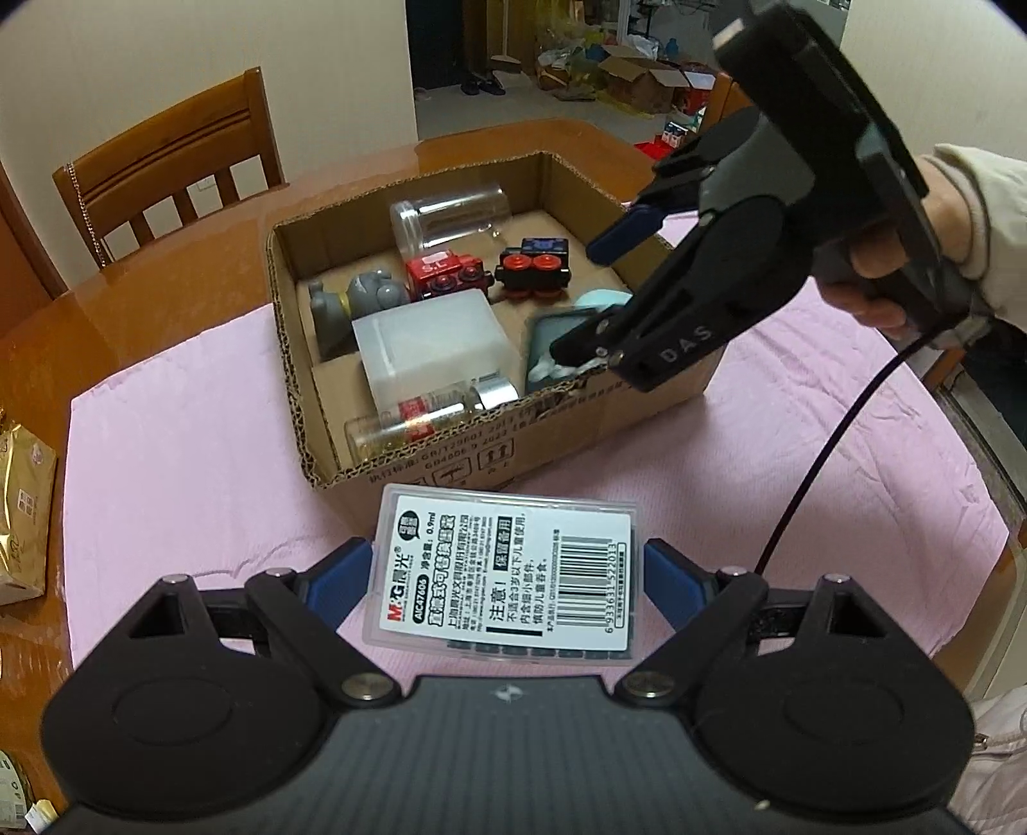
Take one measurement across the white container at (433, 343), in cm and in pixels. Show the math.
True span ≈ 8.1 cm
Edge pixels: (363, 365), (503, 330)
Span in the image = sqrt((503 - 363)^2 + (365 - 330)^2) = 144 px
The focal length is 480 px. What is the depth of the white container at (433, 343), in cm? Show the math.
Depth = focal length * true span / span in the image = 480 * 8.1 / 144 = 27.0 cm
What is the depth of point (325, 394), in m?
0.293
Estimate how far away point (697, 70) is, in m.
2.581
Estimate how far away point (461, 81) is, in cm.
288.0
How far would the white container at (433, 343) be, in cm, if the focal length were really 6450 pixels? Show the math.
Depth = focal length * true span / span in the image = 6450 * 8.1 / 144 = 362.8 cm
